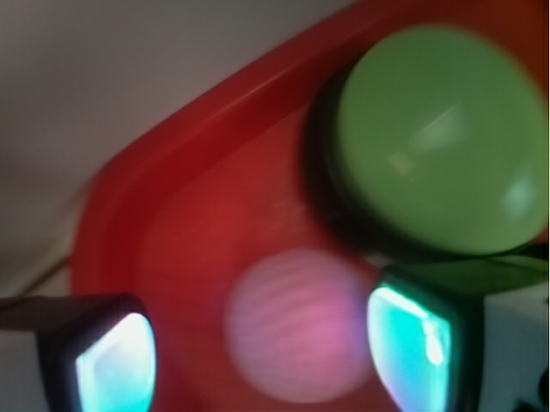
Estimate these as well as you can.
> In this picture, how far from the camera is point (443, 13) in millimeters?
116 mm
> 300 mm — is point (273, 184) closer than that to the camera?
Yes
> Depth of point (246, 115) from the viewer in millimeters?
110 mm
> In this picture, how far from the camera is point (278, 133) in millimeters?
112 mm
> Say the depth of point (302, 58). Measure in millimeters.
110 mm
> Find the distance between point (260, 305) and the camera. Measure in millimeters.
103 mm
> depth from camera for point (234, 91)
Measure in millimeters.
109 mm
